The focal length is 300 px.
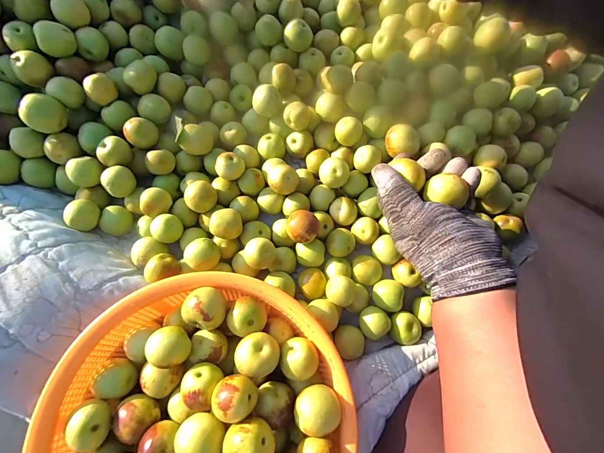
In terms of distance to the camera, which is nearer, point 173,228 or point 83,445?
point 83,445

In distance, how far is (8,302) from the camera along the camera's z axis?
0.283 meters

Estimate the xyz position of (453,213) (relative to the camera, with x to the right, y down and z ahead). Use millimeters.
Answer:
(127, -11, 254)

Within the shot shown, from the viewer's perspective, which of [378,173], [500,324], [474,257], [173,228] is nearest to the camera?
[500,324]

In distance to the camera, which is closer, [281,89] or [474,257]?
[474,257]

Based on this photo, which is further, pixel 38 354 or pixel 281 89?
pixel 281 89

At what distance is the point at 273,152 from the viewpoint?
1.292 feet

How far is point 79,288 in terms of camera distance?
1.005ft

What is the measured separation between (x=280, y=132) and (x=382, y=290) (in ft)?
0.791

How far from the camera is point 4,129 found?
37.5 cm

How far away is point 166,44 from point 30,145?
0.207 meters

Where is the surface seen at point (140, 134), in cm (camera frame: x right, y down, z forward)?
(-19.4, -11.1, 36.6)

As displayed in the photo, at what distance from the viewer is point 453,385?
225mm

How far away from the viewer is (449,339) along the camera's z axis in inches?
9.24

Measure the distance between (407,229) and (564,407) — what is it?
5.83 inches

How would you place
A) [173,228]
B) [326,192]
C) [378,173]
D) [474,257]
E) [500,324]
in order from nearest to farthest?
1. [500,324]
2. [474,257]
3. [378,173]
4. [173,228]
5. [326,192]

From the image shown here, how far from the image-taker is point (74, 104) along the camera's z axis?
1.209 ft

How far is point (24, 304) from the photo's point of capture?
285mm

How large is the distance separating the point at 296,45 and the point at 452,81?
214 mm

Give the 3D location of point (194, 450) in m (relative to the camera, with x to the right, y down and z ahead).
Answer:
(-0.085, 0.176, 0.239)

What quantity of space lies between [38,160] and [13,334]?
209 millimetres

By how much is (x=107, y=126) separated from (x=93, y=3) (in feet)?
0.515

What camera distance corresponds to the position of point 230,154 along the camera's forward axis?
36.9 centimetres
